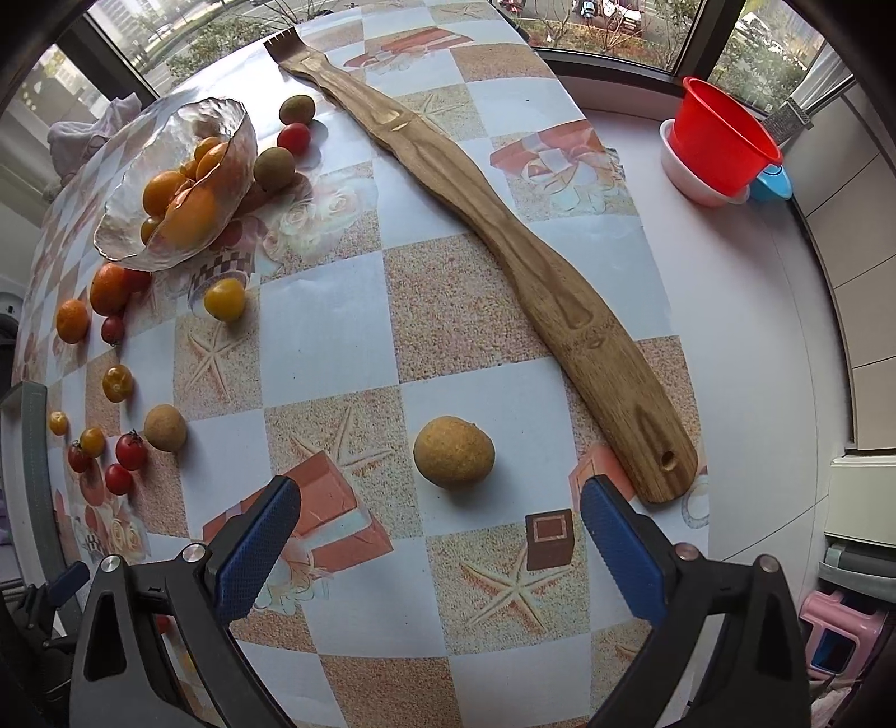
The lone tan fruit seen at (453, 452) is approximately 2.8 cm in width.
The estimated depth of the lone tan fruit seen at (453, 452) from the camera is 11.1 cm.
